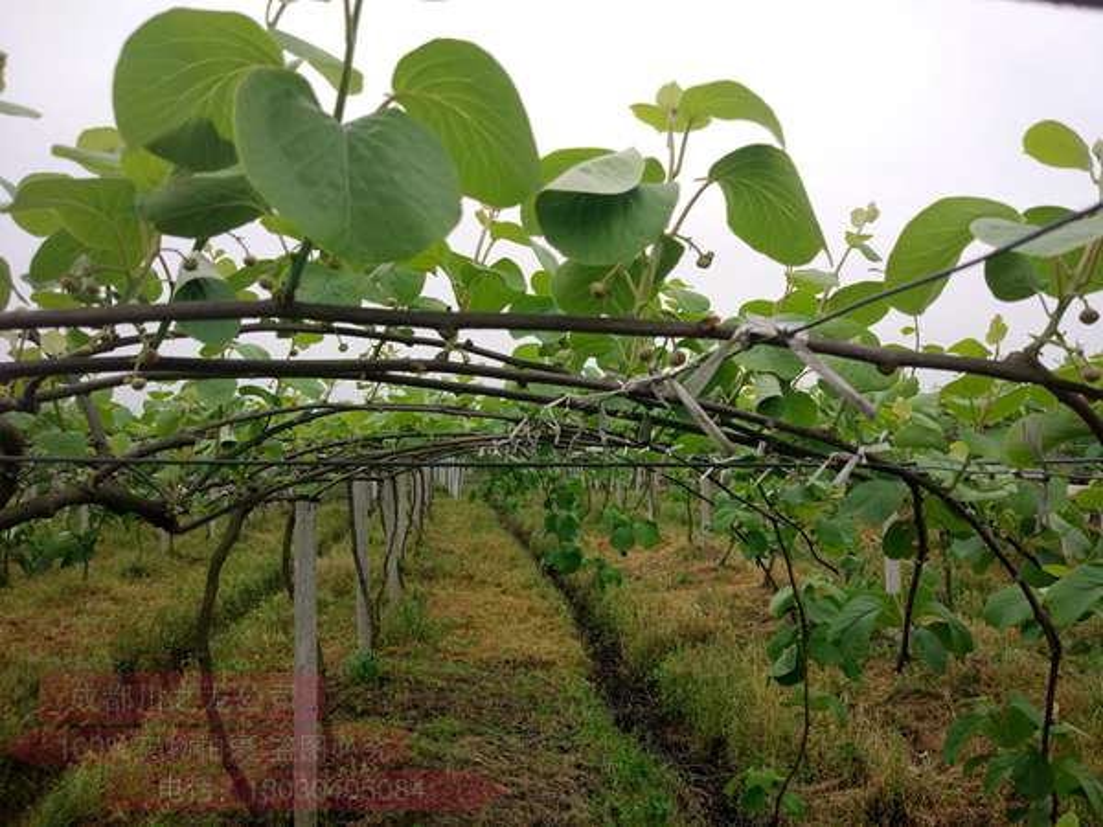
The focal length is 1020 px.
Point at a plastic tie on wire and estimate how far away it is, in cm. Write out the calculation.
Location: (800, 353)
Endpoints: (738, 328), (875, 408)
Apparent size = sqrt((875 - 738)^2 + (408 - 328)^2) = 159 px
True size ≈ 9.8 cm
Depth = focal length * true size / apparent size = 1020 * 9.8 / 159 = 62.9 cm
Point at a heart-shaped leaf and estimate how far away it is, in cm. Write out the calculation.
Location: (344, 171)
Endpoints: (238, 109), (449, 230)
Apparent size = sqrt((449 - 238)^2 + (230 - 109)^2) = 243 px
True size ≈ 12.4 cm
Depth = focal length * true size / apparent size = 1020 * 12.4 / 243 = 52.0 cm
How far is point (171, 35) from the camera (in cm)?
53.4
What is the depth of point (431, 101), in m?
0.61
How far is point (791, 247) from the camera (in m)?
0.81
